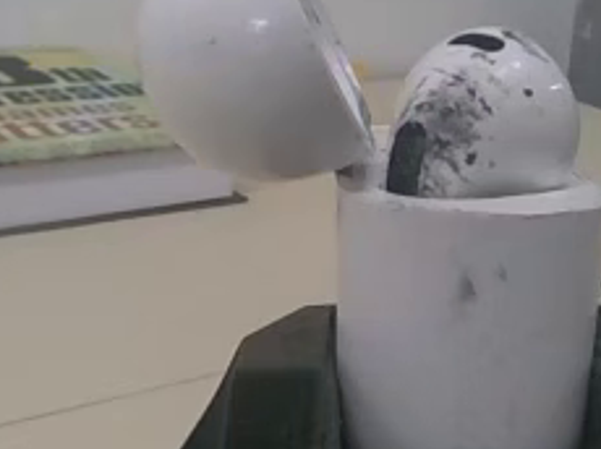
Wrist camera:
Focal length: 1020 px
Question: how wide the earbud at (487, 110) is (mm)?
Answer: 13 millimeters

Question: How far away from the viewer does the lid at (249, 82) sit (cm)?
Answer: 7.0 centimeters

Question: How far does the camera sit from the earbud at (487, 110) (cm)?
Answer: 7.4 centimeters

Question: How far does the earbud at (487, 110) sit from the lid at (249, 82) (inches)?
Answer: 0.7 inches

